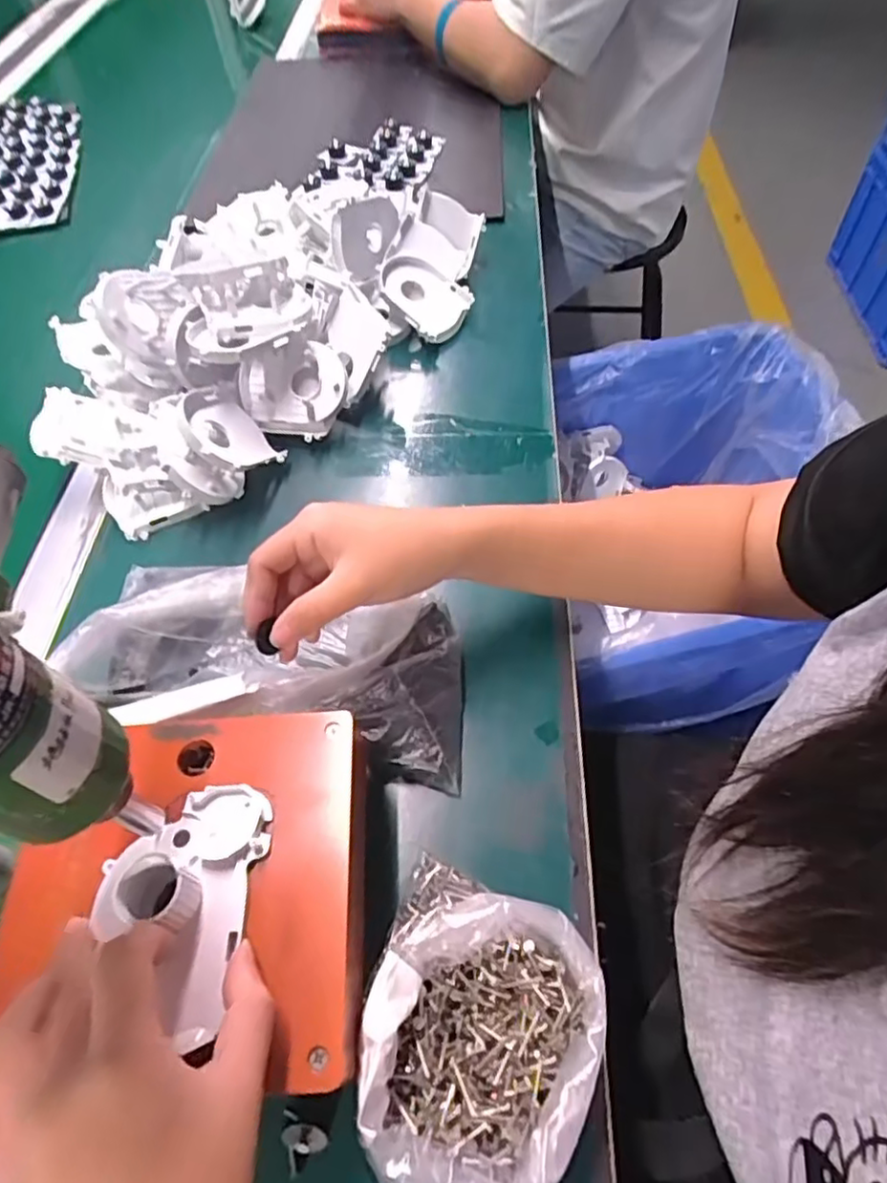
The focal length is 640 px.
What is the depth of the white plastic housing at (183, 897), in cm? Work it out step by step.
Edge pixels: (251, 786), (176, 1051)
Real span ≈ 11.4 cm
Apparent span = √((251 − 176)² + (1051 − 786)²) = 275 px
Depth = focal length × real span ÷ apparent span = 640 × 11.4 ÷ 275 = 26.5 cm
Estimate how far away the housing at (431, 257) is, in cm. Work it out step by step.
Edge pixels: (464, 208), (403, 330)
Real span ≈ 13.1 cm
Apparent span = √((464 − 403)² + (330 − 208)²) = 136 px
Depth = focal length × real span ÷ apparent span = 640 × 13.1 ÷ 136 = 61.6 cm
